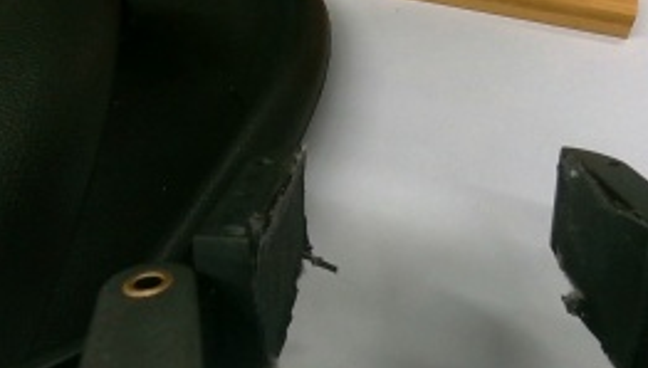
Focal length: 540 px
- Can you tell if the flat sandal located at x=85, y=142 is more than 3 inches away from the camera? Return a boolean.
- true
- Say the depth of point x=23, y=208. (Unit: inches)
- approx. 3.6 inches
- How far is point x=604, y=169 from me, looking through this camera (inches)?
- approx. 3.3 inches
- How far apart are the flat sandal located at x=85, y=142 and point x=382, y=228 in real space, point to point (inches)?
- approx. 2.7 inches
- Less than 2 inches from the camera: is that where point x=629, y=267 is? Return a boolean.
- false
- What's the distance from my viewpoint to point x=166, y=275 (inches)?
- approx. 2.7 inches
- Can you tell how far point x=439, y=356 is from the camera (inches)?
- approx. 4.6 inches
